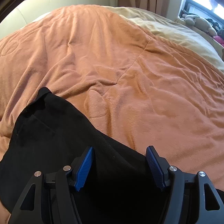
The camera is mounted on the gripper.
Straight-line distance, pixel (117,65) to the orange comforter at (135,77): 62 mm.
The z-distance from the camera to pixel (73,120) is 134 mm.
The image puts the orange comforter at (135,77) at a depth of 214 mm.
From the look of it, pixel (85,139) is 124 mm from the camera.
The distance of pixel (85,139) from pixel (43,159) is about 70 mm.
